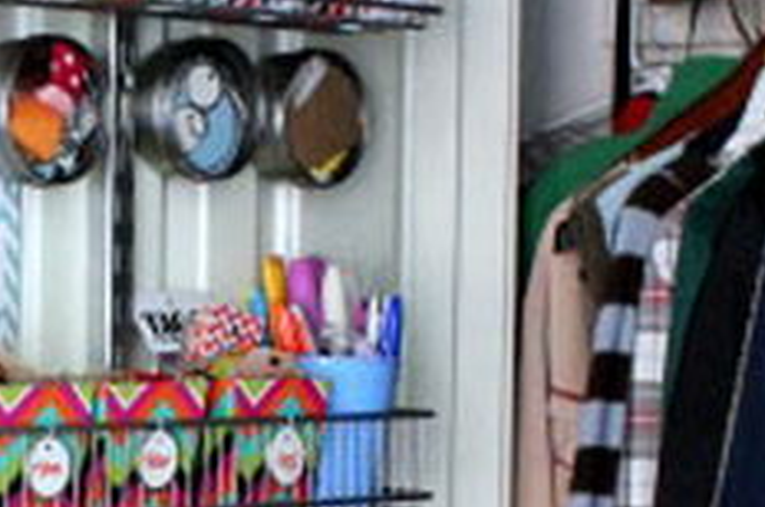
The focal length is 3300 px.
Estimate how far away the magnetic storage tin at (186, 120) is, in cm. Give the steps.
Edges: (194, 36), (195, 185)
Physical size ≈ 10.7 cm
Size in pixels = √((195 - 194)² + (185 - 36)²) = 149 px
Depth = focal length × physical size / size in pixels = 3300 × 10.7 / 149 = 237.0 cm
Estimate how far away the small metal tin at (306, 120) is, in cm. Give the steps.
Edges: (312, 47), (312, 192)
Physical size ≈ 10.8 cm
Size in pixels = 192 - 47 = 145 px
Depth = focal length × physical size / size in pixels = 3300 × 10.8 / 145 = 245.8 cm
